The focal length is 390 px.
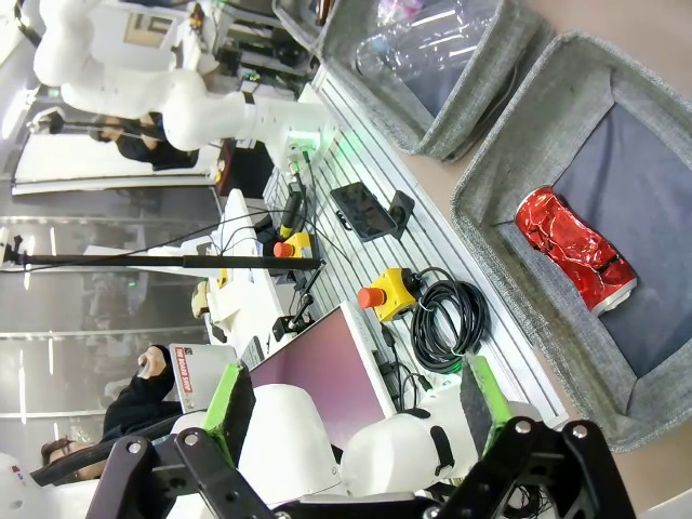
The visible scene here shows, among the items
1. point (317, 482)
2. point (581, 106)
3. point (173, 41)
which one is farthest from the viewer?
point (173, 41)

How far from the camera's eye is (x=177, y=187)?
3694 mm

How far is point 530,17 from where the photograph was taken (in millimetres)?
310

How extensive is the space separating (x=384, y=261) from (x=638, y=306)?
550mm

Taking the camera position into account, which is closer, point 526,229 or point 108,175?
point 526,229

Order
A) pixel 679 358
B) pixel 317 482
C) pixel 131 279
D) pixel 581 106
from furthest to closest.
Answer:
pixel 131 279
pixel 317 482
pixel 581 106
pixel 679 358

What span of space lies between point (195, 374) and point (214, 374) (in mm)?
63

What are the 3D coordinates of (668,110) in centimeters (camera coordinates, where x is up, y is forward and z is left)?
(13.3, 23.4, -27.4)

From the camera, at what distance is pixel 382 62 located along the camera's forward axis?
0.52 m

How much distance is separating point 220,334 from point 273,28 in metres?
1.85

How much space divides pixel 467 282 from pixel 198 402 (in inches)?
30.41

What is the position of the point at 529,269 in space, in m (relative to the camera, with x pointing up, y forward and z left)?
(-0.002, 0.374, -0.187)

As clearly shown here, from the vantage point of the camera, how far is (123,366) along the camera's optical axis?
2.53m

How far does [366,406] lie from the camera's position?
0.74 meters

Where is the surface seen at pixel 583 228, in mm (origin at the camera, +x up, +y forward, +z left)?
(34, 305, -210)

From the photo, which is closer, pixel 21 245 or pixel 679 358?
pixel 679 358

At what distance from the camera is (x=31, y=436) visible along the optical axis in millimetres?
1856

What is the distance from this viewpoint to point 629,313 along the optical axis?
11.35 inches

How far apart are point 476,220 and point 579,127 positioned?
14.4 cm

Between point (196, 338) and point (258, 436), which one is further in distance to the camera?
point (196, 338)

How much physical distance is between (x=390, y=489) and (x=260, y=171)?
215.0cm

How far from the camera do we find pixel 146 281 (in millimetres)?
3013

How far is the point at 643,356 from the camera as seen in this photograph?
0.27 metres
